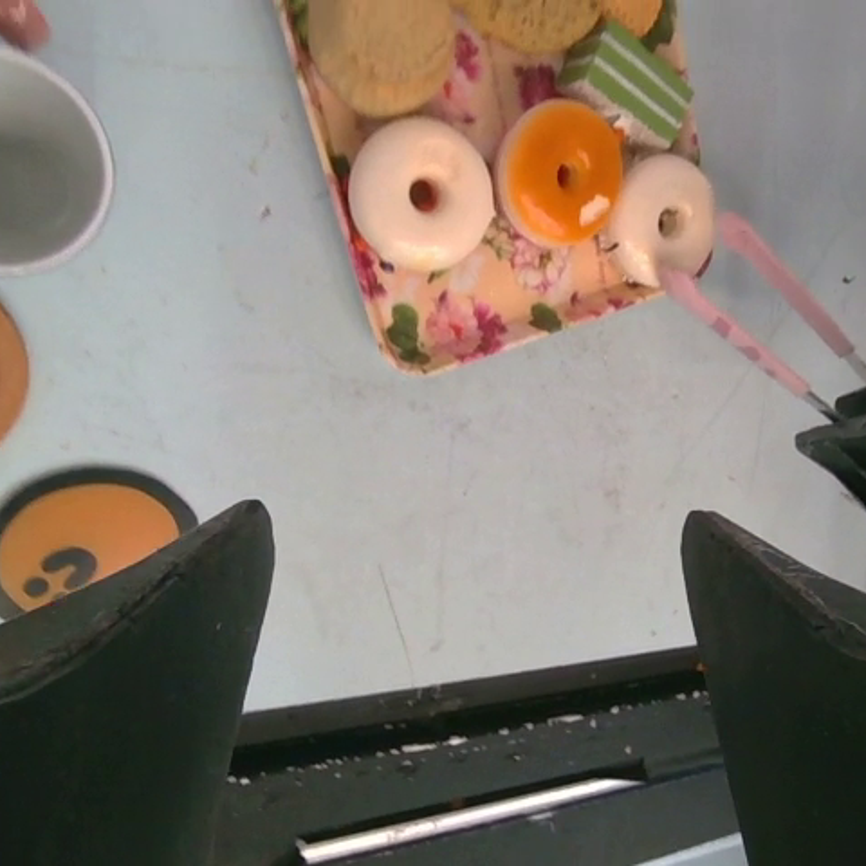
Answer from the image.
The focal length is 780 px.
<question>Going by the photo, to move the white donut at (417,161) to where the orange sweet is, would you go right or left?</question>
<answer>right</answer>
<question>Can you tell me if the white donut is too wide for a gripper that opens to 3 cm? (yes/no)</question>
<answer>Yes</answer>
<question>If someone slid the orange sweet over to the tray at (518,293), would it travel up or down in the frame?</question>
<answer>down</answer>
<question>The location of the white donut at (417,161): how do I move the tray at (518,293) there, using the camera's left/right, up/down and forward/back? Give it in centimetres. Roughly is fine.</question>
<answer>5 to the left; 5 up; 7 back</answer>
